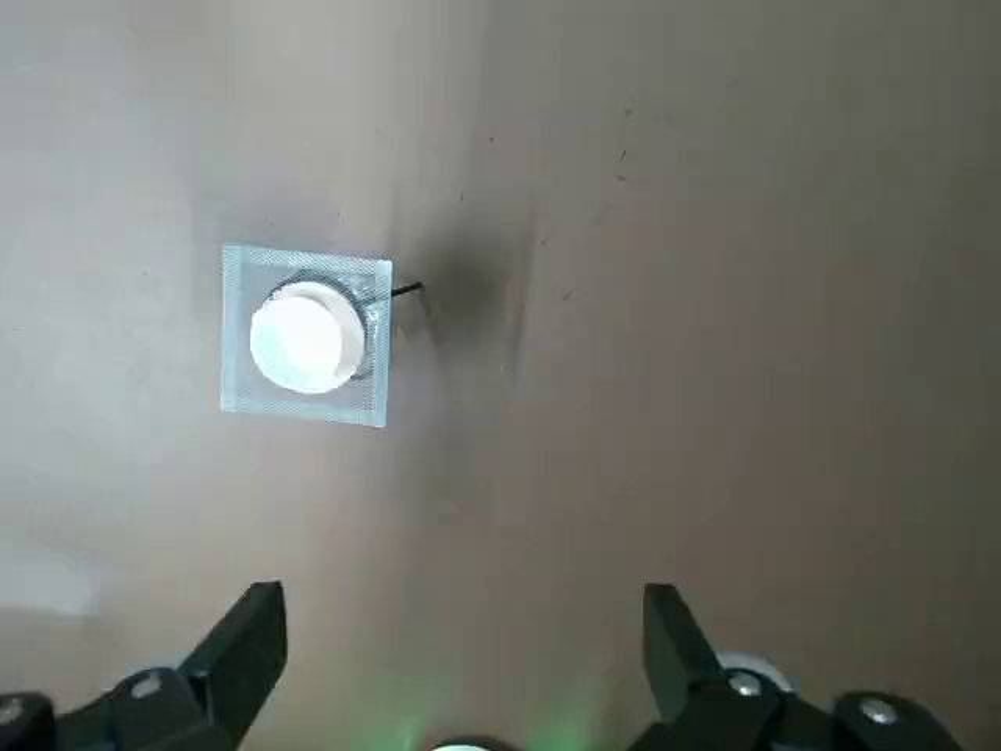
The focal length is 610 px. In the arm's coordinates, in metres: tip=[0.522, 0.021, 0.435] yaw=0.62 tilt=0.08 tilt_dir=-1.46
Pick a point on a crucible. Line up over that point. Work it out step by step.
Crucible: at (302, 337)
Where the gripper would land: (513, 349)
Gap right in the picture ≈ -0.147 m
Gap up in the picture ≈ 0.032 m
Picture right, in the arm's axes = (cos(yaw), sin(yaw)) = (cos(0.62), sin(0.62)) = (0.814, 0.581)
Picture up, in the arm's axes = (-sin(yaw), cos(yaw)) = (-0.581, 0.814)
Move = gap right × picture right + gap up × picture up = -0.147 × (0.814, 0.581) + 0.032 × (-0.581, 0.814) = (-0.138, -0.059) m
Goal = tip + move = (0.522, 0.021) + (-0.138, -0.059) = (0.384, -0.038) m
Distance to move = √((-0.138)² + (-0.059)²) = 0.150 m
Lined up to begin with (within 0.02 m)? 0.150 ≥ 0.02, so no
